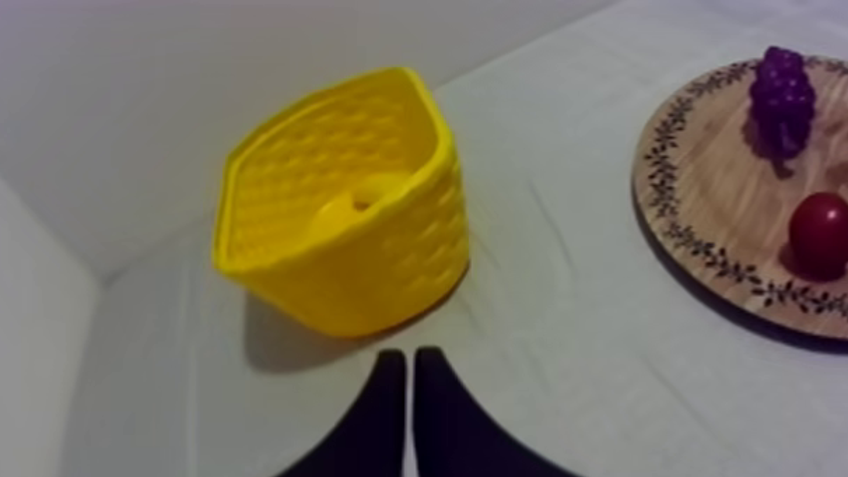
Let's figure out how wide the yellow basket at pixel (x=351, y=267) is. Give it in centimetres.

~18.5cm

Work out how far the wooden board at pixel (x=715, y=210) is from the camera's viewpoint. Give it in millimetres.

~344mm

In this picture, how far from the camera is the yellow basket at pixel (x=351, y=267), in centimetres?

~35.0cm

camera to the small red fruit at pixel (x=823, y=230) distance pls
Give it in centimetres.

~25.2cm

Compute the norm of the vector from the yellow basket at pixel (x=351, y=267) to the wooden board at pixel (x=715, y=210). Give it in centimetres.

~26.4cm

